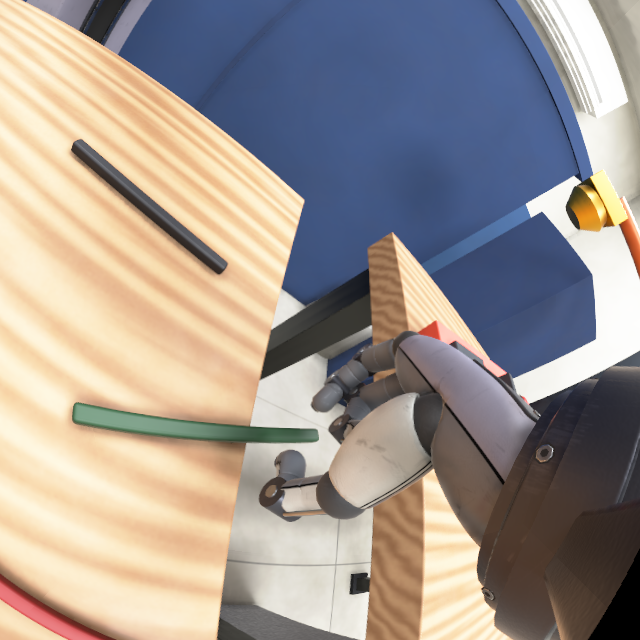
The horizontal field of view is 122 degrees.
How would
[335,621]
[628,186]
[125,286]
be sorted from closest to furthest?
[125,286], [335,621], [628,186]

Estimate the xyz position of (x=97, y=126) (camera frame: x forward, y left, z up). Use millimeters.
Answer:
(135, 152, 132)

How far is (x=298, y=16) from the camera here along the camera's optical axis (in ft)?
1.88

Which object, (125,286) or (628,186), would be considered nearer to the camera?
(125,286)

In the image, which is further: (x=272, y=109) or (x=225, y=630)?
(x=272, y=109)

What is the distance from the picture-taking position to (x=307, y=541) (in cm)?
91.3

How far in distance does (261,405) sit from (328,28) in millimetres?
1309

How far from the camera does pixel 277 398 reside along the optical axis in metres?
1.15

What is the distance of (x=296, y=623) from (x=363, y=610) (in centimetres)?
64.6

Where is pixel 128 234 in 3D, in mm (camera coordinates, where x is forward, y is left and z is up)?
(134, 103, 46)

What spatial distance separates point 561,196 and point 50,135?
3.41 m

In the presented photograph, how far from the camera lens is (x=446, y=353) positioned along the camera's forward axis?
0.297ft

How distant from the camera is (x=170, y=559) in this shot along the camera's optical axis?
0.273 ft

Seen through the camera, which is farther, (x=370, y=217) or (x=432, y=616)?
(x=370, y=217)

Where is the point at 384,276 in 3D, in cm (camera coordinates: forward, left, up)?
(39.1, -8.6, 5.8)

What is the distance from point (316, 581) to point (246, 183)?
1261 millimetres

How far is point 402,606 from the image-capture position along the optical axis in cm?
14.6

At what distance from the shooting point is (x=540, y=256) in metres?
0.87

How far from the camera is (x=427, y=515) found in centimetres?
19.0

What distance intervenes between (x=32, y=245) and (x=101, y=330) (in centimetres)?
5.6

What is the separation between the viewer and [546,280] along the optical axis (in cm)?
81.6

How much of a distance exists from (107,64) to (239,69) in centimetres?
80.5

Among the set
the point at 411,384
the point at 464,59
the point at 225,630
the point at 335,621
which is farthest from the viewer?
the point at 335,621
